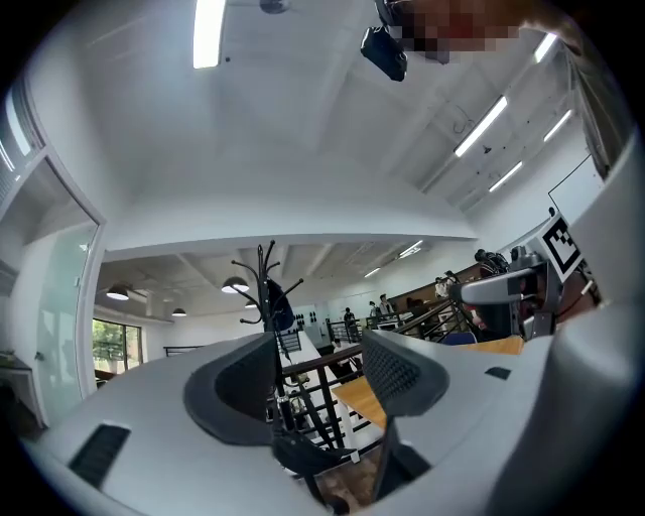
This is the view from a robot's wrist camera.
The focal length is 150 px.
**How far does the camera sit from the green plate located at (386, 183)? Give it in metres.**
This photo doesn't show any green plate.

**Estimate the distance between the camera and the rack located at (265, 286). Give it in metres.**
It's 0.67 m away.

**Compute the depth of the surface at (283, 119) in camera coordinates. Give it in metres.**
Close to 1.54 m.

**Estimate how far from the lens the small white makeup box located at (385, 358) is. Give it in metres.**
I can't tell, because I don't see any small white makeup box.

